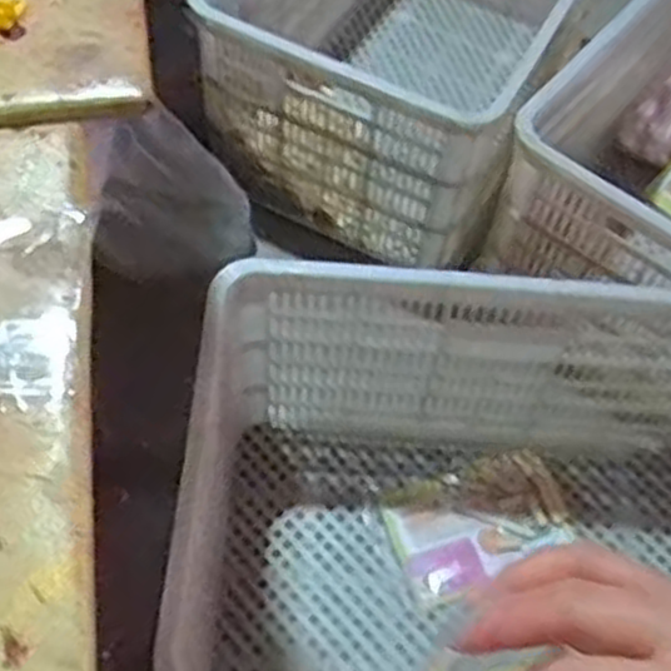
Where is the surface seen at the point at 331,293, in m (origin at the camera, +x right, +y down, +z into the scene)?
(-0.004, -0.043, 0.969)

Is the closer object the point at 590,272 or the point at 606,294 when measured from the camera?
the point at 606,294

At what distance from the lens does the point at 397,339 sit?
1.050 m

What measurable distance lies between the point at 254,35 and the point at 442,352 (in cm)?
44.8

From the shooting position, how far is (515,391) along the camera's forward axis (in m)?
1.123

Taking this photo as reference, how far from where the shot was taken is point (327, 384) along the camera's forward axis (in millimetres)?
1128

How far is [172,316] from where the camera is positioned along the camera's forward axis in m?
1.192

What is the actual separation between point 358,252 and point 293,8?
1.463ft

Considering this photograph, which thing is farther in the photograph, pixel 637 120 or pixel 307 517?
pixel 637 120

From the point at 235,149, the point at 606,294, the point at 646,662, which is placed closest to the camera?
the point at 646,662

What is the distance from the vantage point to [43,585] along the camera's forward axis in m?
0.344

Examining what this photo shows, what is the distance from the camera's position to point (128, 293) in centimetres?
117.0

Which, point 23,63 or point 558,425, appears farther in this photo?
point 558,425

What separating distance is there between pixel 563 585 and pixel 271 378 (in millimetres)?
806

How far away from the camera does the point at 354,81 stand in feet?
3.650

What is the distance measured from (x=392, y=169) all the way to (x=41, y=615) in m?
0.950

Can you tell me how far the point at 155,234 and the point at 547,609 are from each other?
906 millimetres

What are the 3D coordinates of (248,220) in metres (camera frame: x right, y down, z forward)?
(-0.120, -0.159, 1.309)

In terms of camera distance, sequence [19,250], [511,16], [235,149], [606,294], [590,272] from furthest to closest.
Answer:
[511,16] → [235,149] → [590,272] → [606,294] → [19,250]

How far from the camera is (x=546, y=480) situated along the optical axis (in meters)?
1.185

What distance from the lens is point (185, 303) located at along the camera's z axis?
1.200m

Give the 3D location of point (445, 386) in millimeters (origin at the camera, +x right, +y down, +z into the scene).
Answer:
(129, 59, 1122)

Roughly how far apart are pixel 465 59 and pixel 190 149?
681mm
